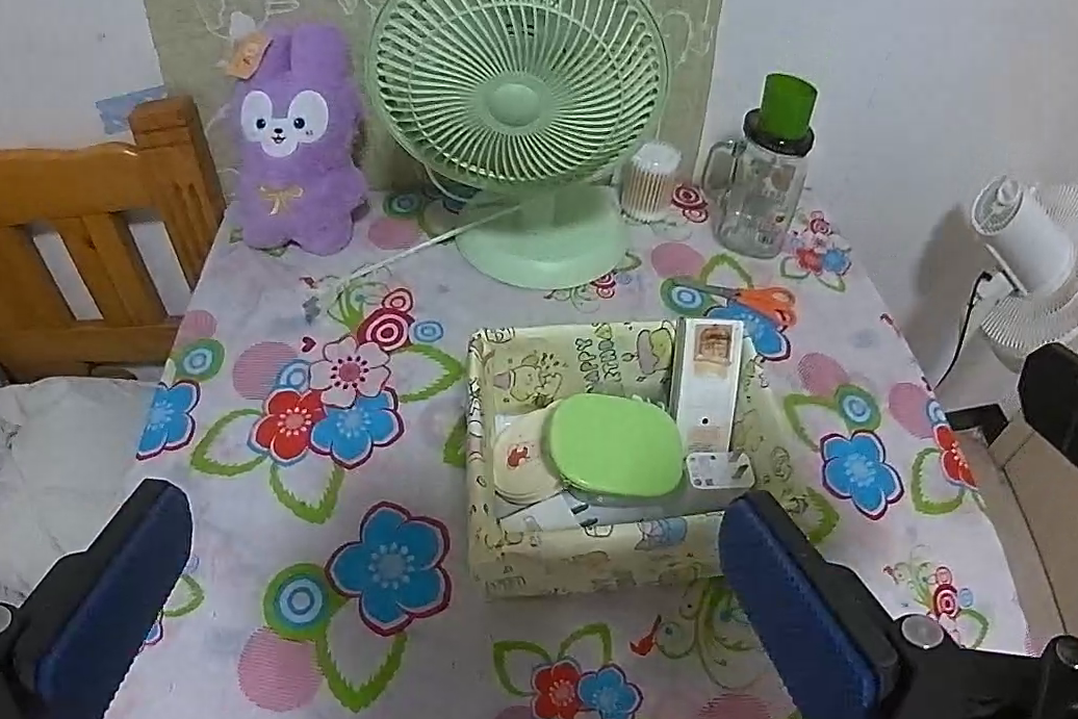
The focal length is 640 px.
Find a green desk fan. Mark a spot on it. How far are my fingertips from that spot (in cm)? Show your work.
Where the fingertips would meet: pixel (449, 469), depth ≈ 13.1 cm
Green desk fan: pixel (515, 56), depth ≈ 39.3 cm
Ahead = object depth - fingertip depth = 39.3 - 13.1 = 26.2 cm
Right of the fingertips ≈ 4.2 cm
Down from the fingertips ≈ -19.5 cm
Straight-line distance = √(ahead² + right² + down²) = √(26.2² + 4.2² + (-19.5)²) = 32.9 cm
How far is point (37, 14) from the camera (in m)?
0.535
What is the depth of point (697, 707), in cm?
31.9
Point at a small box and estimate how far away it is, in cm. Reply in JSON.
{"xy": [521, 371], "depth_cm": 44.3}
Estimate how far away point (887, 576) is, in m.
0.359
